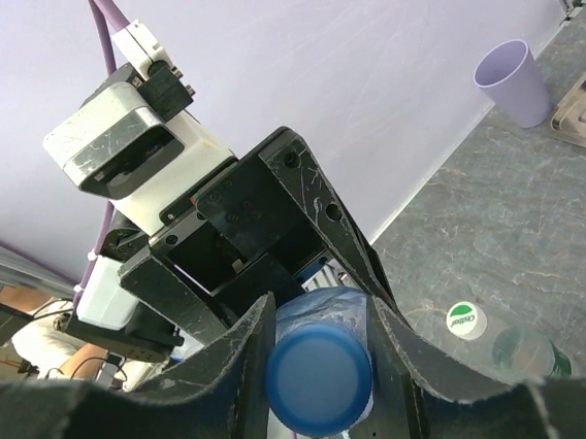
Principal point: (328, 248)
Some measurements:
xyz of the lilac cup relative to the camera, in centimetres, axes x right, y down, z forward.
(29.2, -28.2, 65.0)

